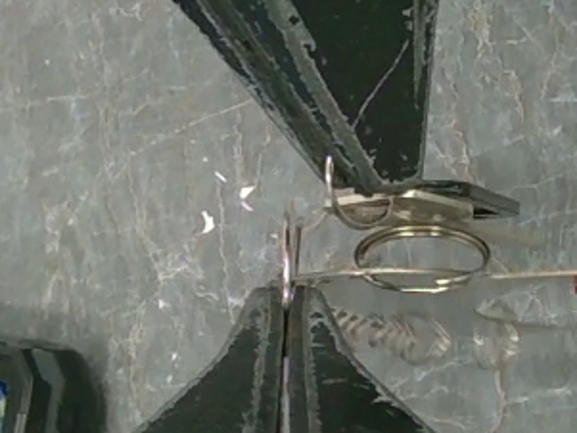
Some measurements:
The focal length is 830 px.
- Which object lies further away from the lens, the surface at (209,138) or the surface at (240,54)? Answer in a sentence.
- My answer is the surface at (209,138).
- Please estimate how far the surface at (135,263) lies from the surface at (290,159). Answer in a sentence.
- My estimate is 10.0 centimetres.
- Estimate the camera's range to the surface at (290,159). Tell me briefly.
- Looks like 37.5 centimetres.
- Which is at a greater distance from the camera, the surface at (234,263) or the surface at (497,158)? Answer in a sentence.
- I'd go with the surface at (234,263).
